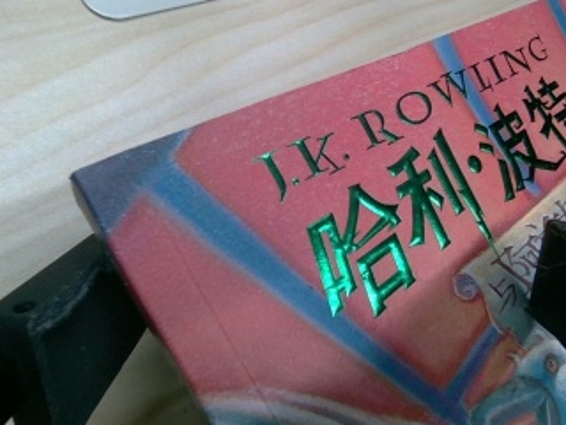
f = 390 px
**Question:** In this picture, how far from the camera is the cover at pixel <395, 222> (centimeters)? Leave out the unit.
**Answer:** 9.0

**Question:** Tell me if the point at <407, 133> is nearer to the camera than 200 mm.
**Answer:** Yep

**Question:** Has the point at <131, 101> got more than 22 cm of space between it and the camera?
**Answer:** Nope

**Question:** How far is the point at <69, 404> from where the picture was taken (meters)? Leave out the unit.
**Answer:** 0.065

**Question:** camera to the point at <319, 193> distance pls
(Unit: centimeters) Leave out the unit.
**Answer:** 8.5

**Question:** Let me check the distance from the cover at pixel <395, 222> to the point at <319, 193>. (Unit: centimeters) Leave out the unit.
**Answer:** 2.0

